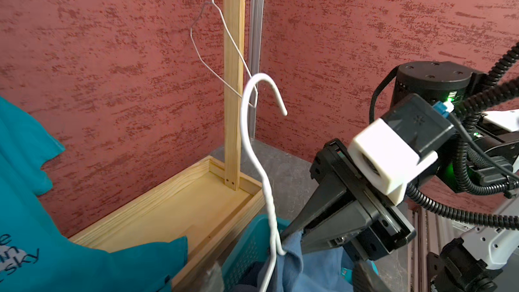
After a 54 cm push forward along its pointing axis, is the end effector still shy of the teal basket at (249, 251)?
No.

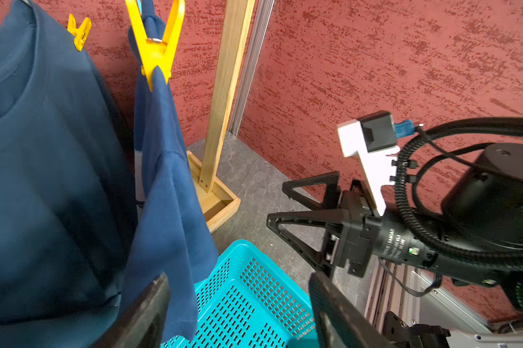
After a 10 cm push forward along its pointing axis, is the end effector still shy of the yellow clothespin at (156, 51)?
No.

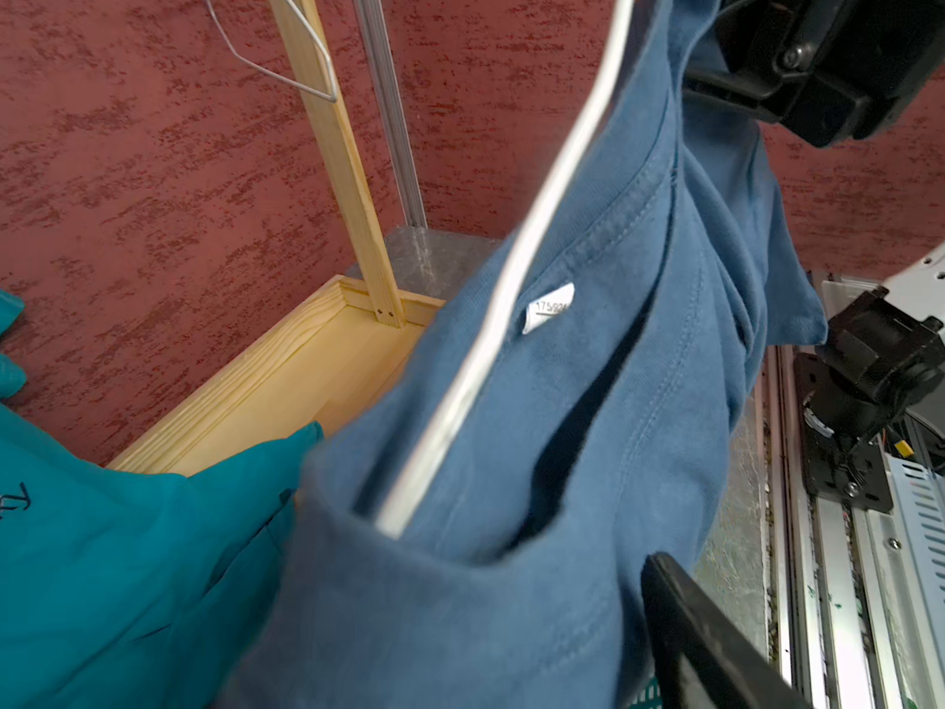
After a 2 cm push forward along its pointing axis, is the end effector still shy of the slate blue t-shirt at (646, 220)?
Yes.

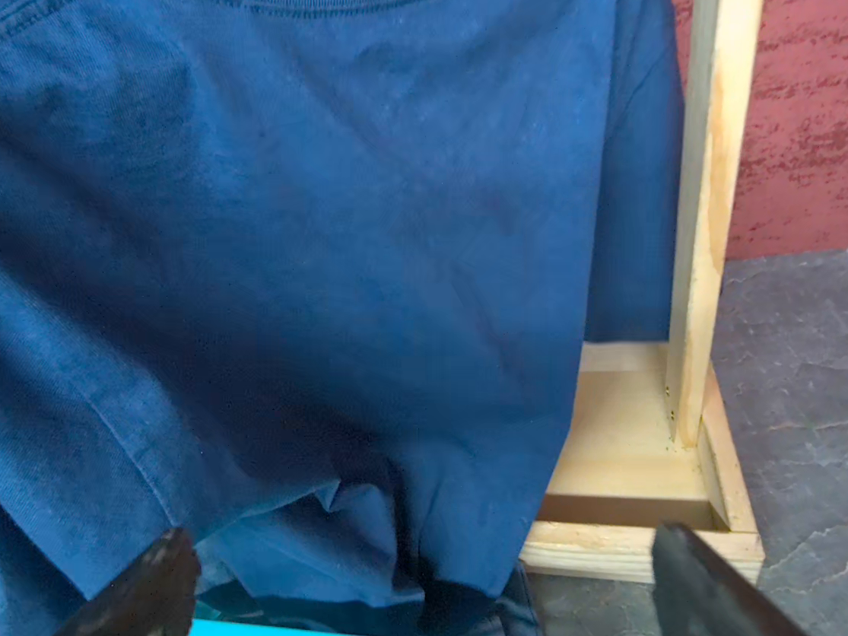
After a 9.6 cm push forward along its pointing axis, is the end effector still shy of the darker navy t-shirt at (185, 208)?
Yes.

